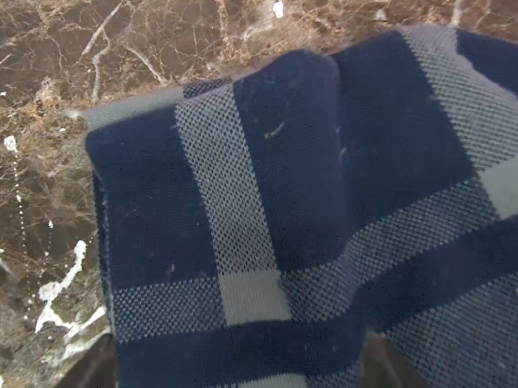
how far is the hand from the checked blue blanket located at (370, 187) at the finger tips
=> I'd put it at 0.101 m.
